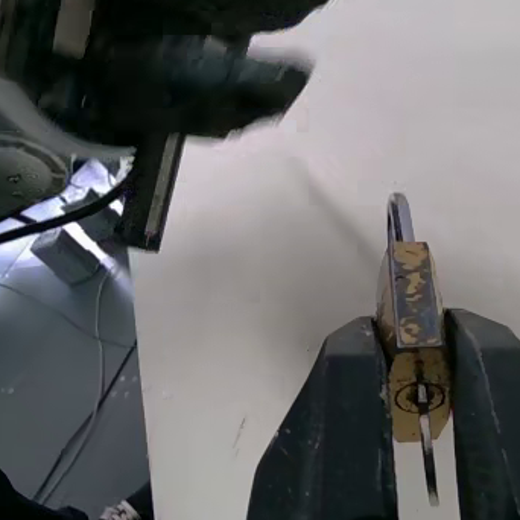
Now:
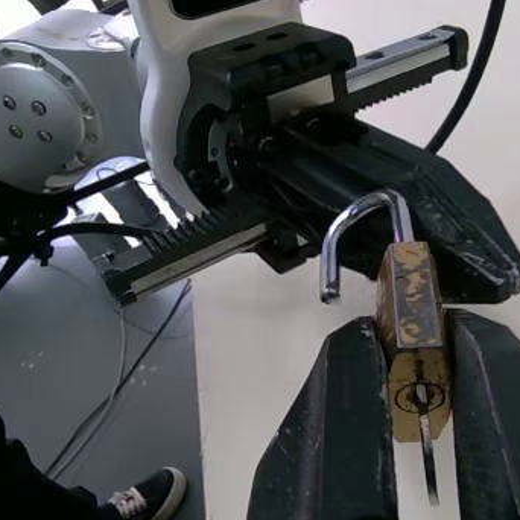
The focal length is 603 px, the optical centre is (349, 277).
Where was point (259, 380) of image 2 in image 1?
[197, 374]
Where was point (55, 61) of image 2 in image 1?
moved
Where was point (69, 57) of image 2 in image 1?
moved
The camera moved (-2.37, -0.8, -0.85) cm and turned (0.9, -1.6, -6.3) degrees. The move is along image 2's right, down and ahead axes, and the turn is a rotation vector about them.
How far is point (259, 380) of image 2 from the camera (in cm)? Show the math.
Match in image 1: (197, 374)
Lens distortion: small
Without the rotation = (197, 374) rotated by (-0.9, 1.6, 6.3) degrees = (204, 367)
Parallax in x = 204 - 259 = -55 px
Pixels from centre = 204 - 349 = -145 px
Depth = (focal length × move right - pixels from centre × move ahead) / parallax = (603 × (-2.37) - (-145) × (-0.85)) / (-55) = (-1429.11 - 123.25) / (-55) = -1552.36 / (-55) = 28.2 cm
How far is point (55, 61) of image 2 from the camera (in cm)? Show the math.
Match in image 1: it moved, so can't triangulate
Depth ≈ 21.4 cm
